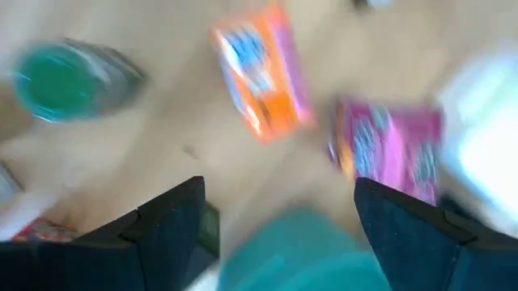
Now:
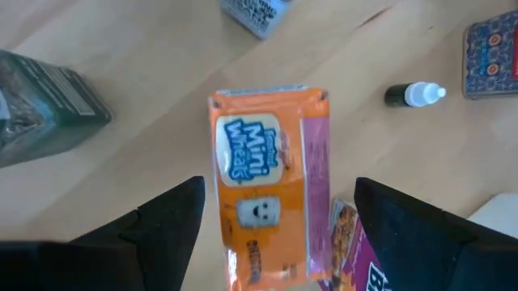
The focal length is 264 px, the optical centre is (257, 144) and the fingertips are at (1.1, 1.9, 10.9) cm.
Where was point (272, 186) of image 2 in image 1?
[265, 69]
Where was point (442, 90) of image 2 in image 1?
out of view
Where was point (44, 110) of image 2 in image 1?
[120, 75]
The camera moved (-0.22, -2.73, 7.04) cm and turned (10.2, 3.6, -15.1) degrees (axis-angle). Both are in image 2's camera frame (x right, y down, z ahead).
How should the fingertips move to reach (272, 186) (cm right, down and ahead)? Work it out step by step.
In image 1: (265, 69)
Lens distortion: small
Without the rotation = (265, 69) rotated by (-10.2, -3.6, 15.1) degrees = (261, 120)
Disparity in y = 120 - 186 = -66 px
Pixels from centre = 120 - 144 = -24 px
Depth = (focal length * move down - pixels from centre * move ahead) / disparity = (264 * (-2.73) - (-24) * 7.04) / (-66) = (-720.72 - (-168.96)) / (-66) = -551.76 / (-66) = 8.4 cm
Right of the camera = (x - centre x) * depth / focal length = (272 - 257) * 8.4 / 264 = 0.5 cm
Down from the camera = (y - centre y) * depth / focal length = (186 - 144) * 8.4 / 264 = 1.3 cm
From the fingertips = (right, down, depth) - fingertips = (0.5, 1.3, 8.4) - (1.1, 1.9, 10.9) = (-0.6, -0.6, -2.5) cm
If I closed now, would that point be between the fingertips? maybe
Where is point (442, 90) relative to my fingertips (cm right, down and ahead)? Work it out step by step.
In image 1: out of view, so can't triangulate
Depth by eye ≈ 17.7 cm
Right of the camera ≈ 12.6 cm
Down from the camera ≈ -3.7 cm
From the fingertips = (right, down, depth) - fingertips = (12.6, -3.7, 17.7) - (1.1, 1.9, 10.9) = (11.5, -5.6, 6.8) cm
If I closed now, would that point be between the fingertips? no
